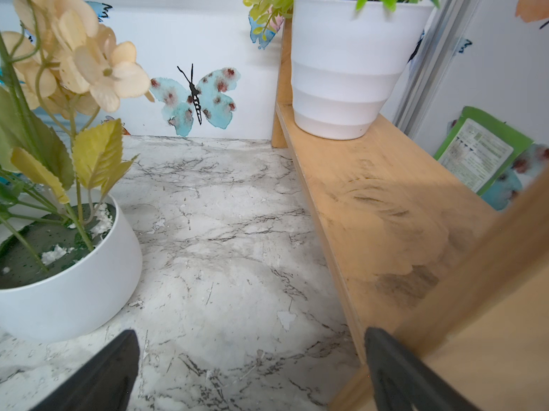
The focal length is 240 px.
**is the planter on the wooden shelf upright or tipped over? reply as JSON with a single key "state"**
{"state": "upright"}

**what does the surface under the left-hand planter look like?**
It has a white marble-look finish with irregular grey veins.

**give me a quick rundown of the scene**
Two white planters with plants are in view, one on a marble-patterned surface at left and one on a wooden shelf at the top. The wall behind has butterfly decorations, and a green item with a white label is off to the right. Two dark gripper fingers show at the bottom edge.

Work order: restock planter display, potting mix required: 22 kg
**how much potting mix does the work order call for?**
22 kg

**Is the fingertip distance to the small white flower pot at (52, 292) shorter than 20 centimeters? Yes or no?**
yes

